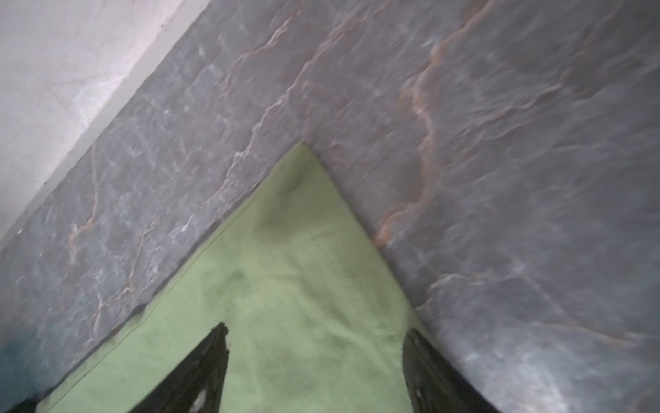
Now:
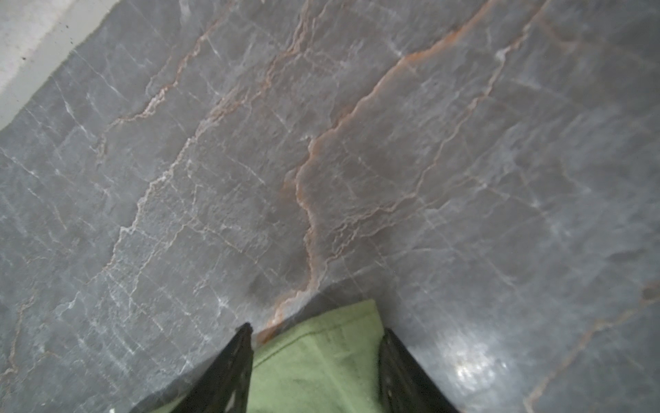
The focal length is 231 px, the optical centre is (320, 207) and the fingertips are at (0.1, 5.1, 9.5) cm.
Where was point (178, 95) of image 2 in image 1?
[300, 23]
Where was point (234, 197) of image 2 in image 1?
[347, 113]
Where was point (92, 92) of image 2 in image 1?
[223, 33]
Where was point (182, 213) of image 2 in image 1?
[293, 134]
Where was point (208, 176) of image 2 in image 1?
[323, 94]
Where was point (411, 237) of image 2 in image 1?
[551, 134]
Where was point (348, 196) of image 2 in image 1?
[473, 97]
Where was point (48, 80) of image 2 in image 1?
[188, 29]
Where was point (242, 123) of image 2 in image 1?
[362, 39]
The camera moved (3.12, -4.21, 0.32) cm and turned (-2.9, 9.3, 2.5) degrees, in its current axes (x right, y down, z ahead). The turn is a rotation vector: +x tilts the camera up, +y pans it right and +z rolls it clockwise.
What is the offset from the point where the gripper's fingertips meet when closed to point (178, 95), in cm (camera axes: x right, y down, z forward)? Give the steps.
In image 1: (300, 23)
Lens distortion: small
Corrected for the turn = (300, 23) rotated by (2.9, -9.3, -2.5) degrees = (251, -1)
Shift in y = -1 - 95 = -96 px
Pixels from centre = -1 - 207 = -208 px
Depth = (focal length × move down - pixels from centre × move ahead) / shift = (231 × (-4.21) - (-208) × 0.32) / (-96) = (-972.51 - (-66.56)) / (-96) = -905.95 / (-96) = 9.4 cm
Right of the camera ≈ -5.8 cm
Down from the camera ≈ -4.2 cm
From the fingertips = (right, down, depth) - fingertips = (-5.8, -4.2, 9.4) - (0.1, 5.1, 9.5) = (-5.9, -9.3, -0.1) cm
Is that point where the fingertips would close? no
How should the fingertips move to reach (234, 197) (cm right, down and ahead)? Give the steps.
In image 1: (347, 113)
Lens distortion: small
Corrected for the turn = (347, 113) rotated by (2.9, -9.3, -2.5) degrees = (305, 99)
Shift in y = 99 - 197 = -98 px
Pixels from centre = 99 - 207 = -108 px
Depth = (focal length × move down - pixels from centre × move ahead) / shift = (231 × (-4.21) - (-108) × 0.32) / (-98) = (-972.51 - (-34.56)) / (-98) = -937.95 / (-98) = 9.6 cm
Right of the camera = (x - centre x) × depth / focal length = (234 - 320) × 9.6 / 231 = -3.6 cm
Down from the camera = (y - centre y) × depth / focal length = (197 - 207) × 9.6 / 231 = -0.4 cm
From the fingertips = (right, down, depth) - fingertips = (-3.6, -0.4, 9.6) - (0.1, 5.1, 9.5) = (-3.7, -5.5, 0.1) cm
Is that point where the fingertips would close? no
